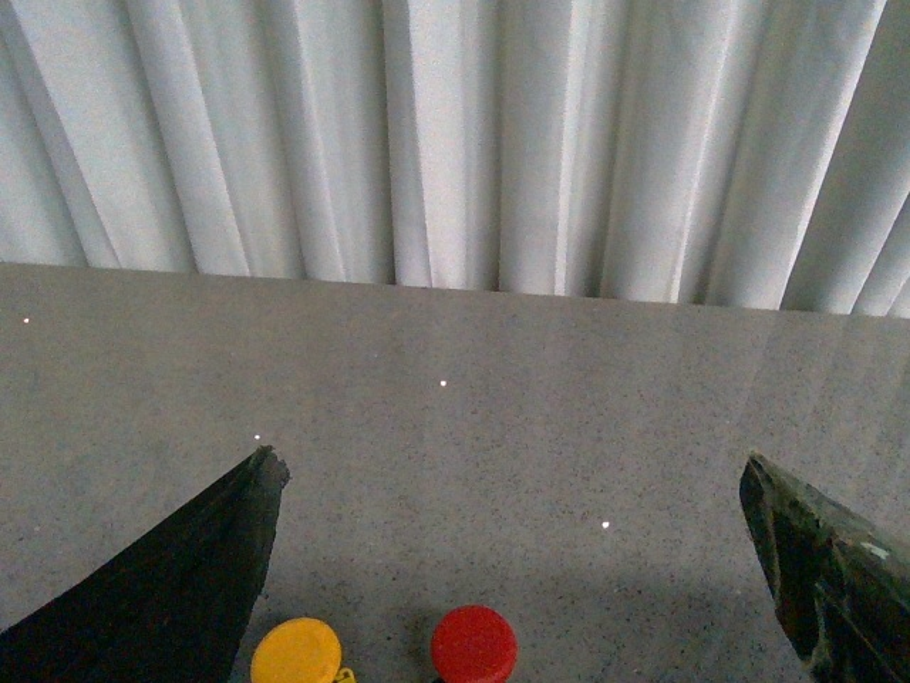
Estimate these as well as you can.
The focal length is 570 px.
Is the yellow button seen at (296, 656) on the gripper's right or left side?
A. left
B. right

A

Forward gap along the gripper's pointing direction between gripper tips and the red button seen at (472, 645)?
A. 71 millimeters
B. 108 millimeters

A

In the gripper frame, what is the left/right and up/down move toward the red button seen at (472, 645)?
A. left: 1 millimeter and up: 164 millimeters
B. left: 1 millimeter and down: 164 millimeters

B

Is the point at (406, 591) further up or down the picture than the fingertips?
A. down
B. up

A

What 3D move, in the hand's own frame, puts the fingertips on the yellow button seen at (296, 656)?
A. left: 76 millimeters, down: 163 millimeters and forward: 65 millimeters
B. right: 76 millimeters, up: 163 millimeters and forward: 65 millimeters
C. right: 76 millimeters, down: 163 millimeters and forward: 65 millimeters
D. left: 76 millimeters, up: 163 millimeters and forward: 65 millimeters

A

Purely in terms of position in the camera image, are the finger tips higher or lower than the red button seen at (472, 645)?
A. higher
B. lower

A

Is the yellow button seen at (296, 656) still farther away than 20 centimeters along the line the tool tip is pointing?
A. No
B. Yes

A

